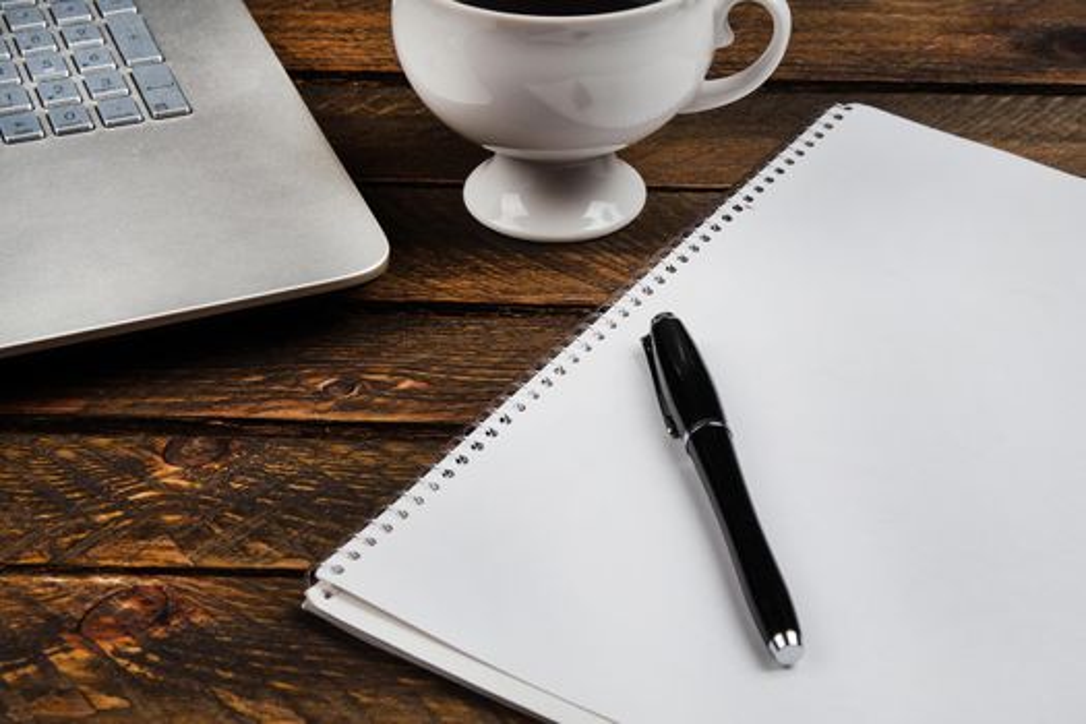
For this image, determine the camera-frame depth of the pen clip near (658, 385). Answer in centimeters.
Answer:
The depth is 77.3 cm.
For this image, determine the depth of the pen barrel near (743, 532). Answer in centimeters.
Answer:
The depth is 71.0 cm.
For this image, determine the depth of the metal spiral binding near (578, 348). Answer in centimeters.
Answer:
The depth is 79.5 cm.
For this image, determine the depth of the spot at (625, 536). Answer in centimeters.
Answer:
The depth is 71.9 cm.
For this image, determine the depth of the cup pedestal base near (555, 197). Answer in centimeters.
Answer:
The depth is 86.3 cm.
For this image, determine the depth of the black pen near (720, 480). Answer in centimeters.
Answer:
The depth is 72.8 cm.
